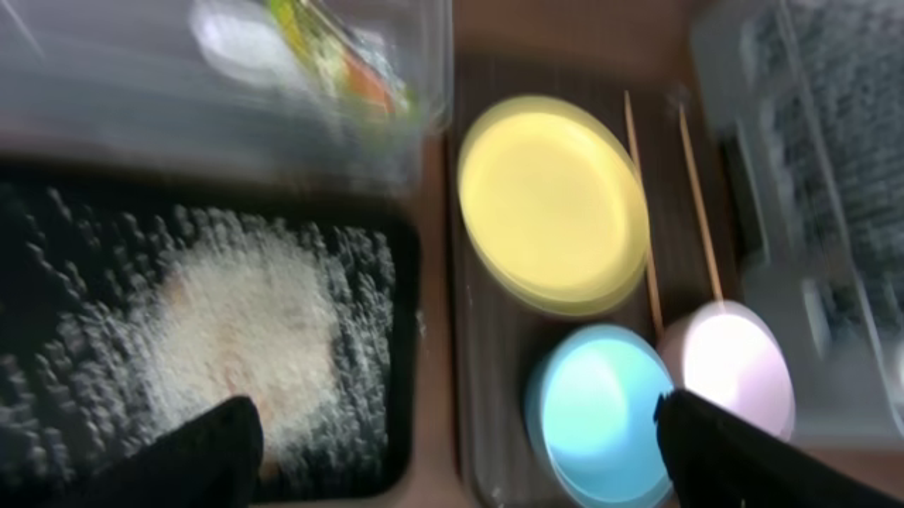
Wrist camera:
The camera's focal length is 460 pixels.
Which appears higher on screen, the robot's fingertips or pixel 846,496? The robot's fingertips
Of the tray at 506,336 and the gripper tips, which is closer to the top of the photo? The tray at 506,336
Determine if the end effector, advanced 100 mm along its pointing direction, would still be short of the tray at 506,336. Yes
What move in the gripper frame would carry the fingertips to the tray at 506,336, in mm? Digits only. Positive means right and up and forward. 40, -144, 224
